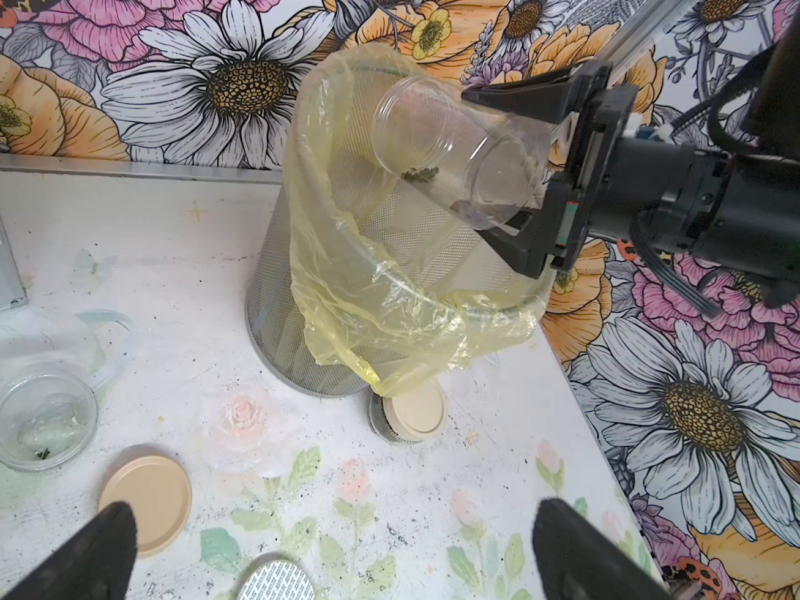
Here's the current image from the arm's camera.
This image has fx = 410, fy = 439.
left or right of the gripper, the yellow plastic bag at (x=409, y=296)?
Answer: right
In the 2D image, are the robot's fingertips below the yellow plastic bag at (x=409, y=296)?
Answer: yes
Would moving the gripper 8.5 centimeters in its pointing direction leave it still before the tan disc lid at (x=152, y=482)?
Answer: yes
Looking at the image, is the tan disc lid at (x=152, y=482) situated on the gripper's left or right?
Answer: left
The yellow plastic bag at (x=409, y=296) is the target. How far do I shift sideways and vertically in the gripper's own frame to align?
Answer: right by 4.3 centimeters; down by 3.1 centimeters
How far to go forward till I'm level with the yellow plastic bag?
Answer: 17.0 centimeters
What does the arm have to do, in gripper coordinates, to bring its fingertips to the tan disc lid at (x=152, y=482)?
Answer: left by 18.1 centimeters; down by 24.1 centimeters; forward by 21.3 centimeters
